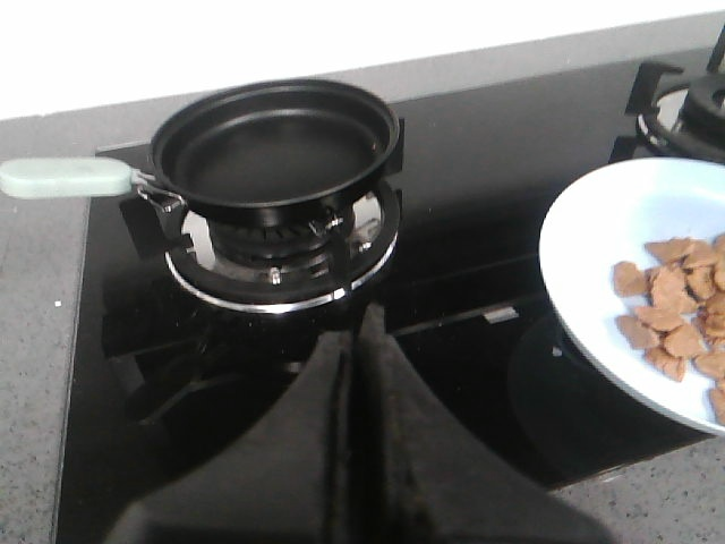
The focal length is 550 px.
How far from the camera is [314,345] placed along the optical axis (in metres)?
0.367

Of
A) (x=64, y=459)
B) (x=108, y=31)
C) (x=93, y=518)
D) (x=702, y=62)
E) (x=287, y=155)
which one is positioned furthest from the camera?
(x=702, y=62)

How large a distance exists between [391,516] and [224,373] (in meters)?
0.281

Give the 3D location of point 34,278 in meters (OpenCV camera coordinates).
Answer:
(-0.240, 0.023, 0.408)

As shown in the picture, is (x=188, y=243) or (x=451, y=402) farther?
(x=188, y=243)

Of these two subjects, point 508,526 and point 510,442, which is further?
point 510,442

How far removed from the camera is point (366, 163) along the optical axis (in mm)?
376

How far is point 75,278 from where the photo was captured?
407 millimetres

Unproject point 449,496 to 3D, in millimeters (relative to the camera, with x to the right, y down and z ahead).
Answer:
(10, 28, 63)

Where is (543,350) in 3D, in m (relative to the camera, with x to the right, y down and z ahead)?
(0.111, 0.064, 0.343)

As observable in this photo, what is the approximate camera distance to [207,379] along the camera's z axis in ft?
1.094

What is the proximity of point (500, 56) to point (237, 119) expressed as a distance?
0.390 metres

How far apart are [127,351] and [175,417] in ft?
0.207

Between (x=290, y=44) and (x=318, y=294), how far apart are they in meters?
0.364

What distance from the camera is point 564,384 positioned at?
325 millimetres

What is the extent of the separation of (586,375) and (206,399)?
222 mm

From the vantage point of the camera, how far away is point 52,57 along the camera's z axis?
1.838 ft

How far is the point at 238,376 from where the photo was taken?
33.4 centimetres

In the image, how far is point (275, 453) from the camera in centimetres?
7.1

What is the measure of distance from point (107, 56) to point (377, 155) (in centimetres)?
36.4

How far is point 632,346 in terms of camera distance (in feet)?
0.990

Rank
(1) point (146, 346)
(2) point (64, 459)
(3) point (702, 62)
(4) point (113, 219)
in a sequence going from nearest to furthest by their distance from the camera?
(2) point (64, 459), (1) point (146, 346), (4) point (113, 219), (3) point (702, 62)

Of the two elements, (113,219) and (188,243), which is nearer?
(188,243)
